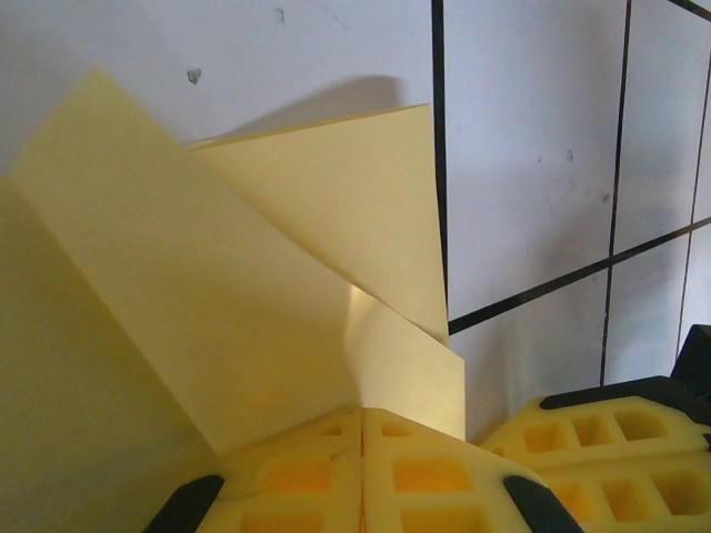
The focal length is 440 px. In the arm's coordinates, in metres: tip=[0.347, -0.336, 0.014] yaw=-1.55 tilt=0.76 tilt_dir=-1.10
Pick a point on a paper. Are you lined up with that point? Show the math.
Paper: at (238, 319)
Where the gripper would land if lowered vertically: (350, 423)
Offset right in the picture ≈ -0.026 m
Offset up in the picture ≈ 0.029 m
Picture right, in the arm's axes = (cos(yaw), sin(yaw)) = (cos(-1.55), sin(-1.55)) = (0.021, -1.000)
Picture up, in the arm's axes = (-sin(yaw), cos(yaw)) = (1.000, 0.021)
Move = offset right × picture right + offset up × picture up = -0.026 × (0.021, -1.000) + 0.029 × (1.000, 0.021) = (0.028, 0.027) m
New position = tip + move = (0.347, -0.336) + (0.028, 0.027) = (0.375, -0.309) m
Distance to move = √(0.028² + 0.027²) = 0.039 m
Lined up (within 0.02 m)? 0.039 ≥ 0.02, so no
